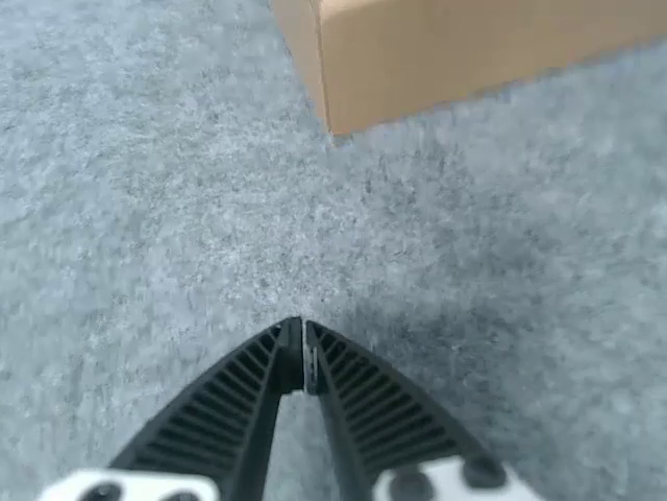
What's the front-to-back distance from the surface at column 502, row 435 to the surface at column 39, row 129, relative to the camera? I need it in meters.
0.076 m.
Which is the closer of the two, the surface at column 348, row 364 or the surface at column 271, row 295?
The surface at column 348, row 364.
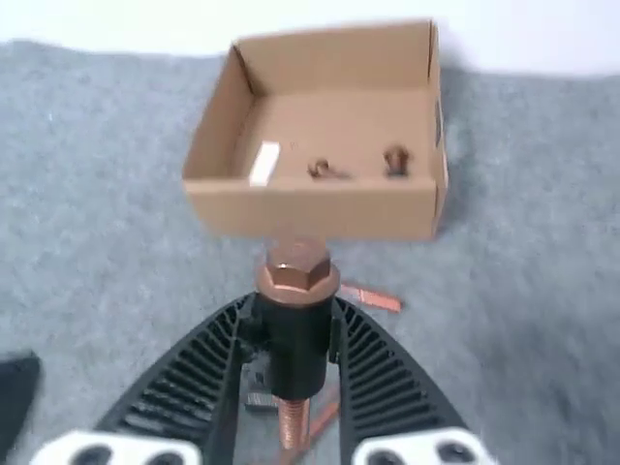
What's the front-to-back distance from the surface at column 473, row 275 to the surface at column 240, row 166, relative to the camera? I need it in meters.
0.096 m.
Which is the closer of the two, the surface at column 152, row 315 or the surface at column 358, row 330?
The surface at column 358, row 330.
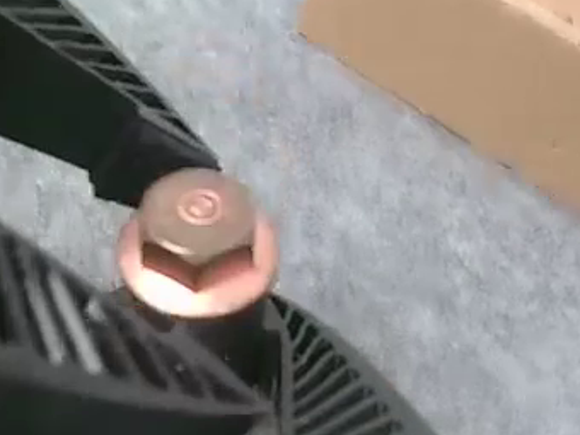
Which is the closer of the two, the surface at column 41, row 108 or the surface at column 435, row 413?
The surface at column 41, row 108.
